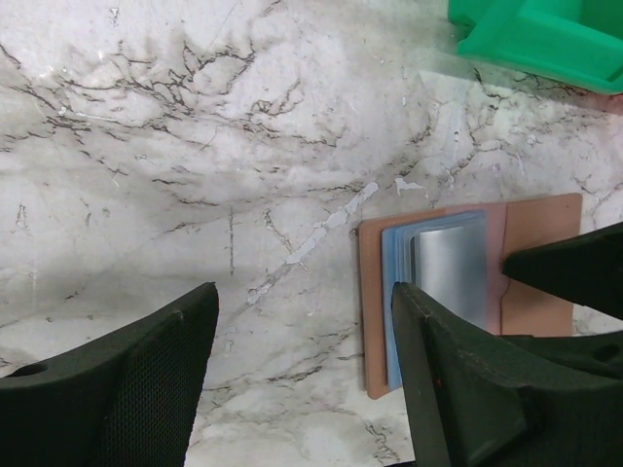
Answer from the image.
Should the gripper translate right or left in the image frame to increase separation from the green bin at column 589, row 43?
Answer: left
Would a 8.5 cm advance of the gripper push its fingertips past the spot where they're even with the green bin at column 589, row 43?
Answer: nope
